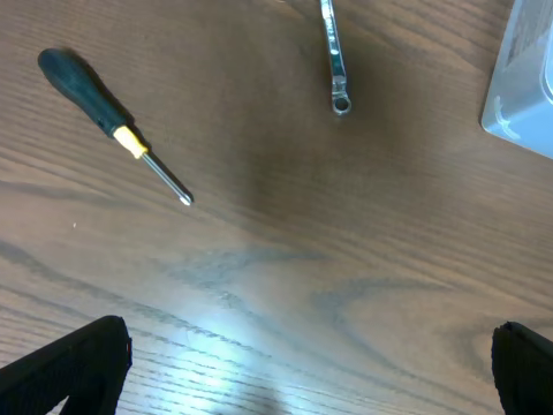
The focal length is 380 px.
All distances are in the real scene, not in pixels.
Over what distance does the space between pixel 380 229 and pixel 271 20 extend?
190 millimetres

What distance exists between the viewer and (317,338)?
11.04 inches

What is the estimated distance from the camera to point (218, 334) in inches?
11.01

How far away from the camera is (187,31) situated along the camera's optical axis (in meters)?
0.300

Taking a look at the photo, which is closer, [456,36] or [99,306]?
[99,306]

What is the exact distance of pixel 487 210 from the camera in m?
0.292

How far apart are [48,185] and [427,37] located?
12.60 inches

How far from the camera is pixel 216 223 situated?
28.7 cm

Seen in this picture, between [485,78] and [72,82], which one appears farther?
[485,78]

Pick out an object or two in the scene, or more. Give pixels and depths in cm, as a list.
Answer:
- screwdriver (114, 127): 28.1 cm

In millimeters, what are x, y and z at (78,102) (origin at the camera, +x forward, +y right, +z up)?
(281, -141, 76)

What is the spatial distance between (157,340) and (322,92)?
225 mm

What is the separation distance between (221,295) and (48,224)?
13.5 cm

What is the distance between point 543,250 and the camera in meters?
0.289

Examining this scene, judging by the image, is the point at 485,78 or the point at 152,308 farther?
the point at 485,78

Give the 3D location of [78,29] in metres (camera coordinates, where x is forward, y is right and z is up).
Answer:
(0.299, -0.150, 0.136)

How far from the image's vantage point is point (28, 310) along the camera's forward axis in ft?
0.917

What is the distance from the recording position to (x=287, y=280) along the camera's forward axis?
28.4 centimetres
